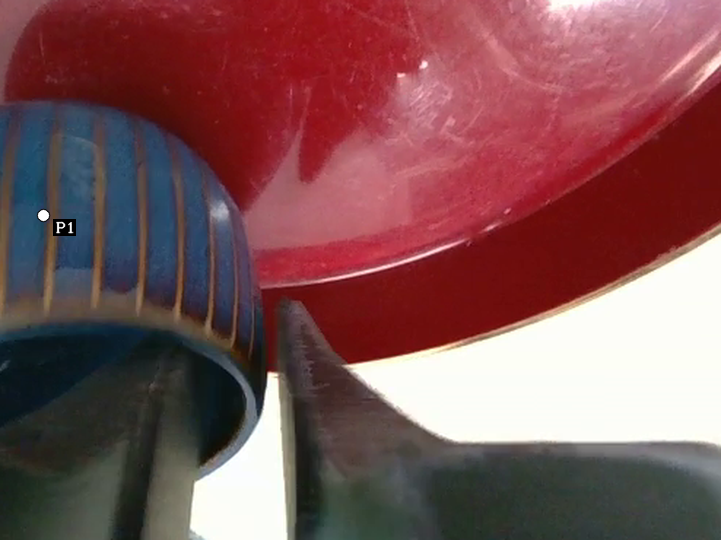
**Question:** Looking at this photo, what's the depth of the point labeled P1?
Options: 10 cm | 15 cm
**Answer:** 10 cm

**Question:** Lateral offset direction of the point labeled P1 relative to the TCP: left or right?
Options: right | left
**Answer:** left

